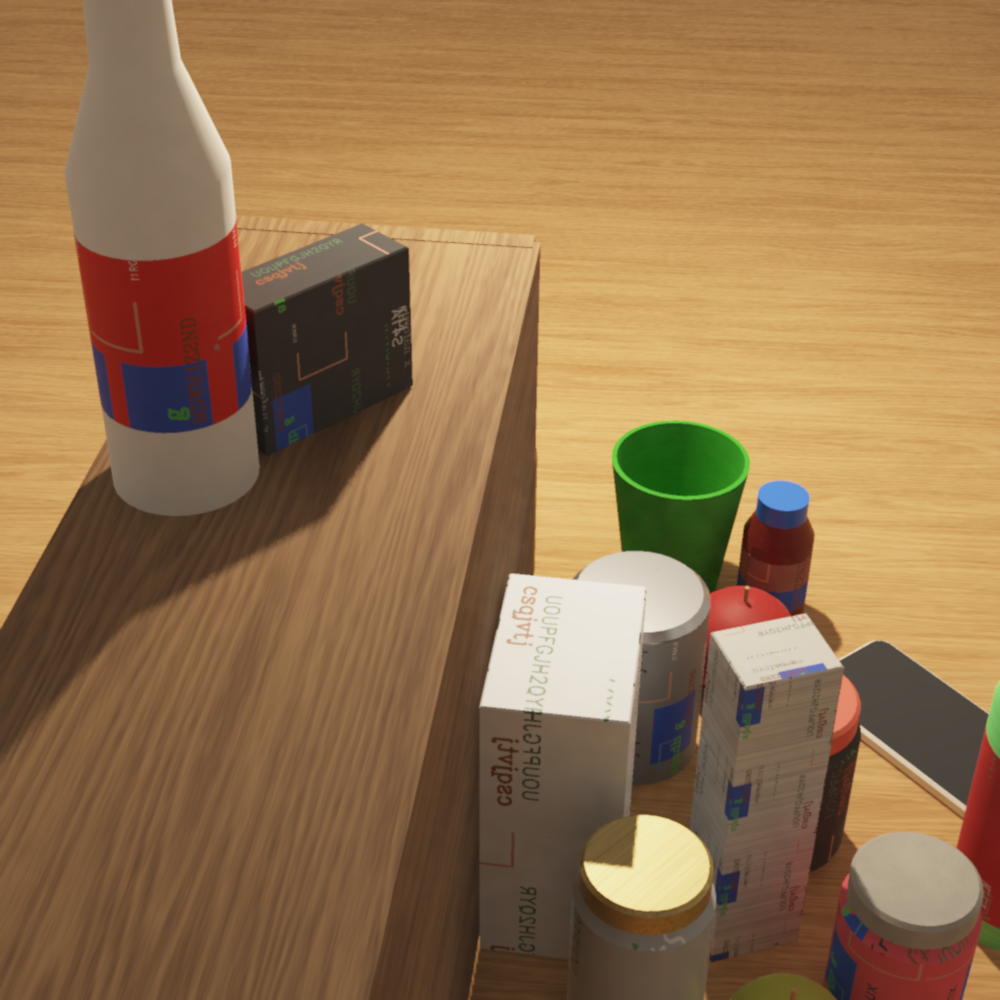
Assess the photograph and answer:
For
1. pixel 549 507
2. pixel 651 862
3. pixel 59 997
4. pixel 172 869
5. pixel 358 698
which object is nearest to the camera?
pixel 59 997

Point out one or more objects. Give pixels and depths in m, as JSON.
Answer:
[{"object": "bottle", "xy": [778, 545], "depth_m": 0.983}, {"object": "phone", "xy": [917, 721], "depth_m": 0.947}]

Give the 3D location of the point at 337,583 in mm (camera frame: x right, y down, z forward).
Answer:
(-62, 32, 645)

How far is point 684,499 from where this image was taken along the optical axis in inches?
38.22

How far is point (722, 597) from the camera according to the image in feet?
3.135

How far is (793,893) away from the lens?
2.652 ft

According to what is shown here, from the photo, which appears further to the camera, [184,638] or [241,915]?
[184,638]

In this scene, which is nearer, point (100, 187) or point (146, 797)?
point (146, 797)

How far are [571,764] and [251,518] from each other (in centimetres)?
18.3

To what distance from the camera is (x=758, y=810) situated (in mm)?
764

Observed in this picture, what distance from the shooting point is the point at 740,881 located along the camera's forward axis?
791 mm

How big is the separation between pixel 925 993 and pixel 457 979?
0.205 m

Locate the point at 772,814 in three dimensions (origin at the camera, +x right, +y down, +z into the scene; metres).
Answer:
(0.124, 0.143, 0.769)

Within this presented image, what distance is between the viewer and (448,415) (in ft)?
2.423

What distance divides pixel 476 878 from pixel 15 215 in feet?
2.893

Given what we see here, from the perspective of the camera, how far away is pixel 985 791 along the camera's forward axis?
0.792m

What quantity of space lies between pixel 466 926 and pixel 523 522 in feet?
0.748

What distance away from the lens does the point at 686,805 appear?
2.970 feet
